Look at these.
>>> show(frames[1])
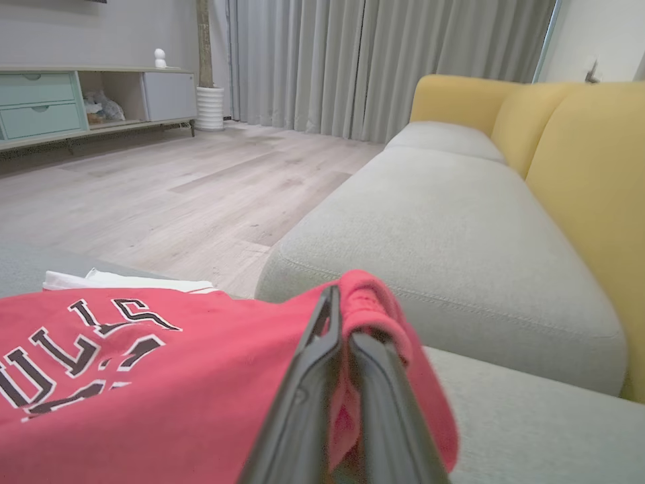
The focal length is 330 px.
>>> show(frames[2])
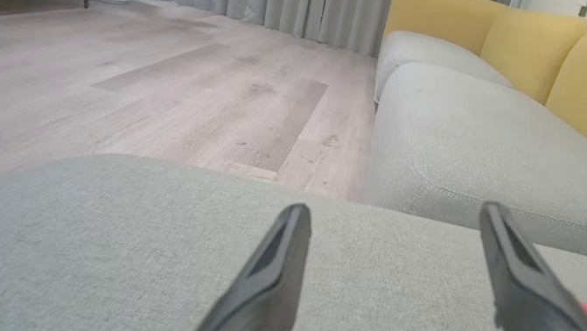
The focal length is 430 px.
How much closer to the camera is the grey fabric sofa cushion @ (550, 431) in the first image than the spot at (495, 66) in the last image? 1.91 m.
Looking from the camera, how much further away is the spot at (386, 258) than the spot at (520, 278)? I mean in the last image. 0.25 m.
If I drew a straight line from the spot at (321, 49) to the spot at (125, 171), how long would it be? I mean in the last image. 3.06 m.
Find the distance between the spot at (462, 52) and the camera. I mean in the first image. 2.96 m.
